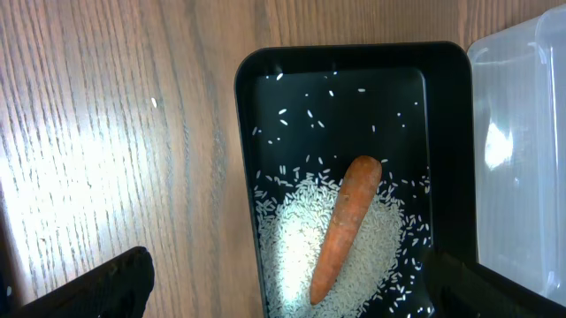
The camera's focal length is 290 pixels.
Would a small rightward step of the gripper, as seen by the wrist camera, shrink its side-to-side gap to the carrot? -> yes
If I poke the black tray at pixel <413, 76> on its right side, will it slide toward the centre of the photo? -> yes
